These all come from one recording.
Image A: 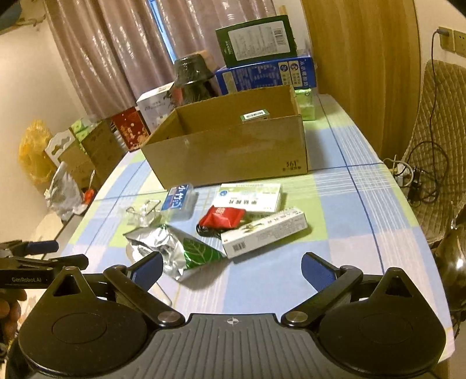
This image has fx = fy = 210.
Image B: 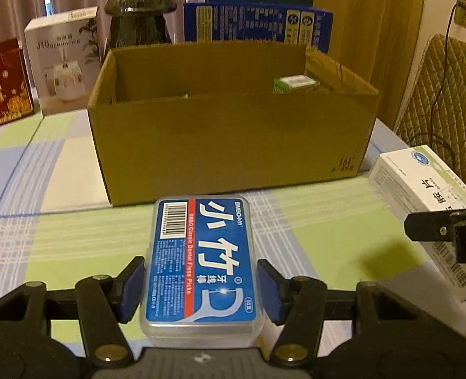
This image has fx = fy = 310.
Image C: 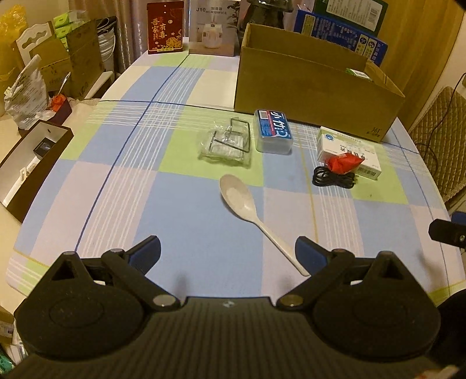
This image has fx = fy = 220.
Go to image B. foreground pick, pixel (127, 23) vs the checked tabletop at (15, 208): The checked tabletop at (15, 208).
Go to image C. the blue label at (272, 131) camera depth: 12.7 inches.
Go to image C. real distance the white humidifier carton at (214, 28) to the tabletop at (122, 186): 19.0 inches.
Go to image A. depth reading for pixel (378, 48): 20.8 inches.
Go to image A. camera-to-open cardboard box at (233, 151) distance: 16.4 inches.
